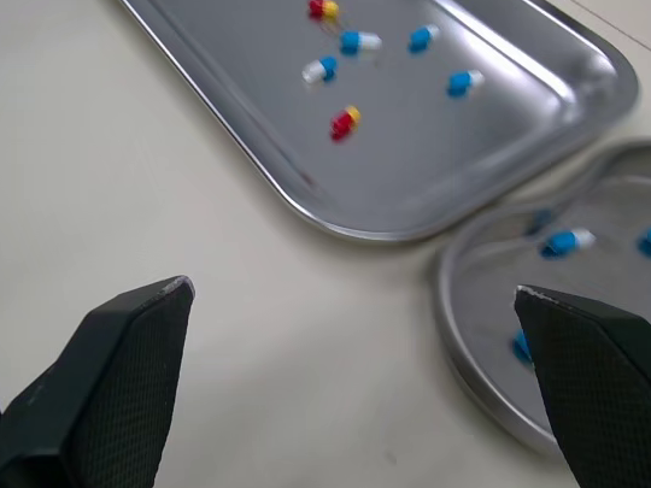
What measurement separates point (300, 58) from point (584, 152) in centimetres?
15.7

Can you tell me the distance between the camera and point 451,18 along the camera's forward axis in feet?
0.995

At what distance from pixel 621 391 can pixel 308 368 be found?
11.6 cm

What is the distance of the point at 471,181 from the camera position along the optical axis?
0.732 feet

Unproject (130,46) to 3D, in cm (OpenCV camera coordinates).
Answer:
(-10.9, -11.1, 26.7)

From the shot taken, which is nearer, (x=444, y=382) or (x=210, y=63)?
(x=444, y=382)

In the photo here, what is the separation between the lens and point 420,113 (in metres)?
0.253

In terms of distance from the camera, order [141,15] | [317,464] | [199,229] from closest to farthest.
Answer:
[317,464], [199,229], [141,15]

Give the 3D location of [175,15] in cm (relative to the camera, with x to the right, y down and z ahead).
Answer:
(-8.9, -13.6, 28.3)

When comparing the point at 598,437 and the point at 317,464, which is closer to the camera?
the point at 598,437

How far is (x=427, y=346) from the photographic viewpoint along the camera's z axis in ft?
0.585

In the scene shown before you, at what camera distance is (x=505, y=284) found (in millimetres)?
191

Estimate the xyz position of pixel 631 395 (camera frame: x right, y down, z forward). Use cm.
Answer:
(4.3, 2.2, 6.6)

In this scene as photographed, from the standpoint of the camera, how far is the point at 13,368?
165 millimetres

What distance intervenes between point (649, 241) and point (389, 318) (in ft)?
0.422

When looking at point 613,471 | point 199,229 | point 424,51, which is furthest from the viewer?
point 424,51

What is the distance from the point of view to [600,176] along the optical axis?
221 millimetres

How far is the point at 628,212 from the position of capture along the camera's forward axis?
219 mm

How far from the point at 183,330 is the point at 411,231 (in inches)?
4.24

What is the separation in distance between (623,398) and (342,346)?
0.116 metres

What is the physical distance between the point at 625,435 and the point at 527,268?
138 millimetres

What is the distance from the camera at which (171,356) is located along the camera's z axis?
0.086 m
